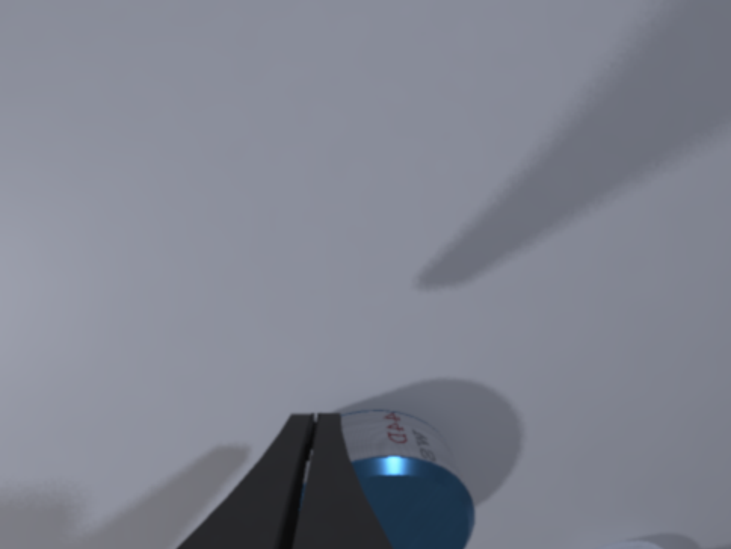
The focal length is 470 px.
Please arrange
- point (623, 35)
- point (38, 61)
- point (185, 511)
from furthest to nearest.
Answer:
point (185, 511)
point (623, 35)
point (38, 61)

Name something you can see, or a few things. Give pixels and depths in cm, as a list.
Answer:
- can (411, 489): 16.9 cm

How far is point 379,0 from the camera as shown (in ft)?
0.457

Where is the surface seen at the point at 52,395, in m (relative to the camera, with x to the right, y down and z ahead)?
(-0.115, 0.044, 0.170)

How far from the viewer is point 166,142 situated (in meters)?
0.144

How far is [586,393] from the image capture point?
0.213 meters

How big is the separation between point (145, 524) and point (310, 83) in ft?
0.633

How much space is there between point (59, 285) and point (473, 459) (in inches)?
7.26

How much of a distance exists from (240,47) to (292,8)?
0.72 inches

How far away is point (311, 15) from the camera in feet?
0.453

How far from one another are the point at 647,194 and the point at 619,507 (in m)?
0.177

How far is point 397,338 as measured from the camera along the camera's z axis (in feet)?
0.605

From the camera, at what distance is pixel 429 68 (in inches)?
5.84

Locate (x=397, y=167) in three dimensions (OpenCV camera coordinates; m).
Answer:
(0.011, -0.036, 0.158)

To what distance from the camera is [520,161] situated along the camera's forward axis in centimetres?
16.5

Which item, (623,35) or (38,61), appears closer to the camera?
(38,61)

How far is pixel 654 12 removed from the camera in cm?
15.3

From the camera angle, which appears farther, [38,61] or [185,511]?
[185,511]
